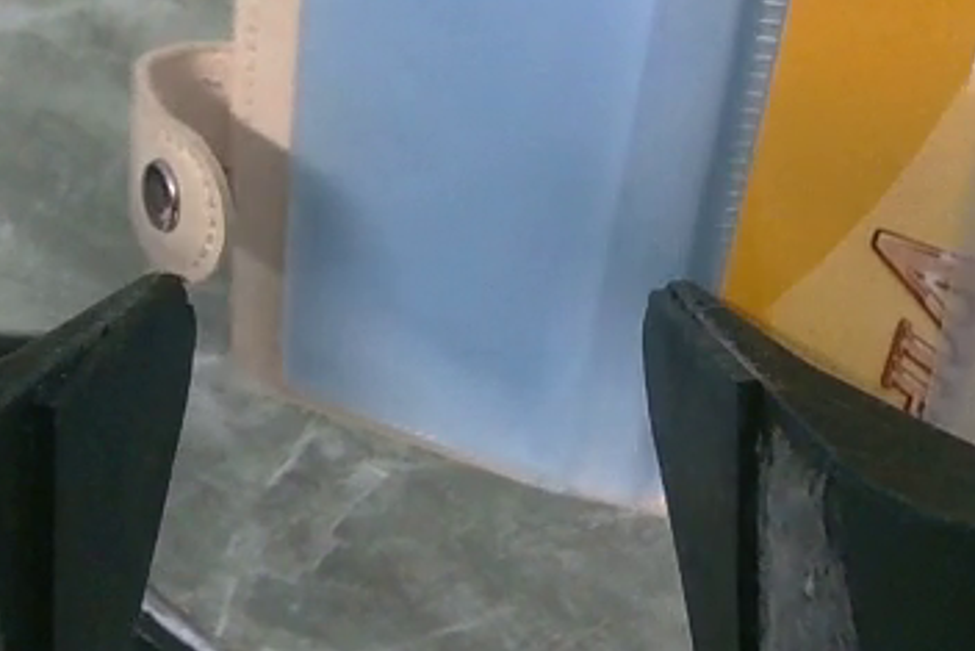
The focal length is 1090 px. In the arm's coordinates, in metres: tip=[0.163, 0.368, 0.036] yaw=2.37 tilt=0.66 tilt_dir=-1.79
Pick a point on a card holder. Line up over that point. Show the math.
Card holder: pixel (466, 175)
Spot straight below the gripper: (476, 249)
Offset right in the image ≈ -0.002 m
Offset up in the image ≈ 0.011 m
Image right, in the arm's axes = (cos(yaw), sin(yaw)) = (cos(2.37), sin(2.37)) = (-0.717, 0.697)
Image up, in the arm's axes = (-sin(yaw), cos(yaw)) = (-0.697, -0.717)
Move = offset right * image right + offset up * image up = -0.002 * (-0.717, 0.697) + 0.011 * (-0.697, -0.717) = (-0.006, -0.009) m
New position = tip + move = (0.163, 0.368) + (-0.006, -0.009) = (0.157, 0.359) m
Length of the move = sqrt((-0.006)^2 + (-0.009)^2) = 0.011 m
Already lined up (within 0.02 m)? 0.011 < 0.02, so yes
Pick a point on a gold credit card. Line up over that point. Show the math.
Gold credit card: pixel (868, 162)
Spot straight below the gripper: (476, 249)
Offset right in the image ≈ 0.053 m
Offset up in the image ≈ 0.021 m
Image right, in the arm's axes = (cos(yaw), sin(yaw)) = (cos(2.37), sin(2.37)) = (-0.717, 0.697)
Image up, in the arm's axes = (-sin(yaw), cos(yaw)) = (-0.697, -0.717)
Move = offset right * image right + offset up * image up = 0.053 * (-0.717, 0.697) + 0.021 * (-0.697, -0.717) = (-0.053, 0.022) m
New position = tip + move = (0.163, 0.368) + (-0.053, 0.022) = (0.110, 0.390) m
Length of the move = sqrt((-0.053)^2 + 0.022^2) = 0.057 m
Already lined up (within 0.02 m)? 0.057 >= 0.02, so no
